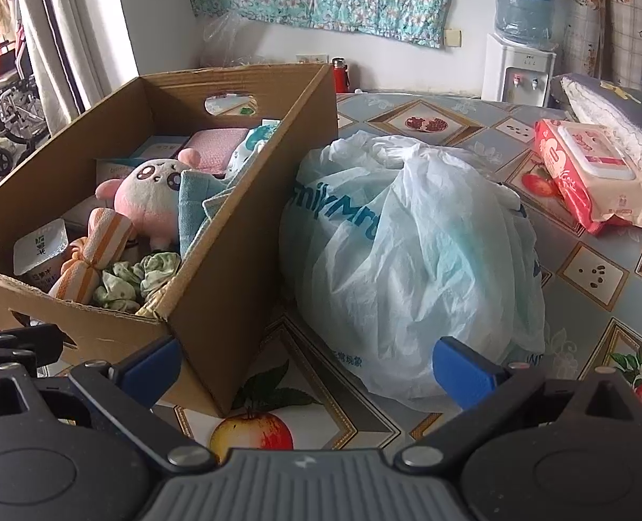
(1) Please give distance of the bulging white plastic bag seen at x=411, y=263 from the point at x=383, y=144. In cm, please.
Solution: 14.1 cm
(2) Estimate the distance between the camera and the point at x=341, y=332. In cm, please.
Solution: 23.2 cm
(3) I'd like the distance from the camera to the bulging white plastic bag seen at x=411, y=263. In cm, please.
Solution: 21.9 cm
